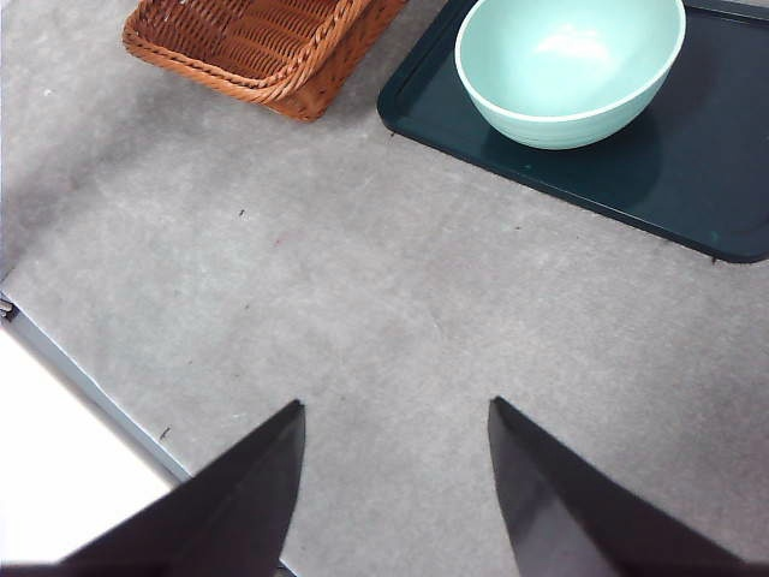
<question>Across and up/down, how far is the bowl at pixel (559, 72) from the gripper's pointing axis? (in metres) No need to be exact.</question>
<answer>Right by 0.11 m and up by 0.07 m</answer>
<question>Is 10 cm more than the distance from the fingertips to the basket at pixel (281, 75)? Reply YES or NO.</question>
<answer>NO</answer>
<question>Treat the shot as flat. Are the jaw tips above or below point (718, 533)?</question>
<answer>Above</answer>
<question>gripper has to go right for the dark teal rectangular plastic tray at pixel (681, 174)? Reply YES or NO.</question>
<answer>YES</answer>
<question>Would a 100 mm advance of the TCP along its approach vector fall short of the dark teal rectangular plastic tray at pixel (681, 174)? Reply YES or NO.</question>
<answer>YES</answer>
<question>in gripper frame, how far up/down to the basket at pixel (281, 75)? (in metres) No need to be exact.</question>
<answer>Up by 0.07 m</answer>
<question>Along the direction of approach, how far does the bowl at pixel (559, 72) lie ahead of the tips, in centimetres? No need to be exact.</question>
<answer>27 cm</answer>
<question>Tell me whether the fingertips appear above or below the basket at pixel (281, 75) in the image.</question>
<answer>Below</answer>
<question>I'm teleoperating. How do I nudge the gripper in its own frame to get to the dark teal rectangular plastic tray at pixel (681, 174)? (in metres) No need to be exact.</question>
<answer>Right by 0.16 m, up by 0.02 m and forward by 0.20 m</answer>
